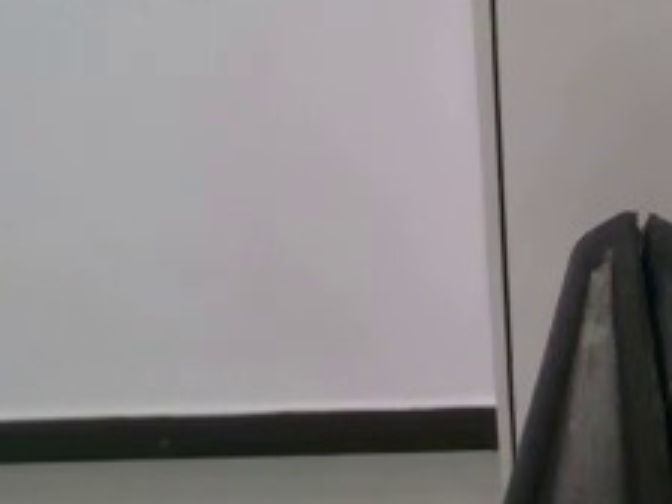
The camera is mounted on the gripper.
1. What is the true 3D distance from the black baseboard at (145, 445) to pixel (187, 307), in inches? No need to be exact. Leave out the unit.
9
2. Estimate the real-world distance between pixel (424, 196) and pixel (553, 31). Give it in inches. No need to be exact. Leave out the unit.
18
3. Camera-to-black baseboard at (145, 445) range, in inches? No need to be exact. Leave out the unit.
49
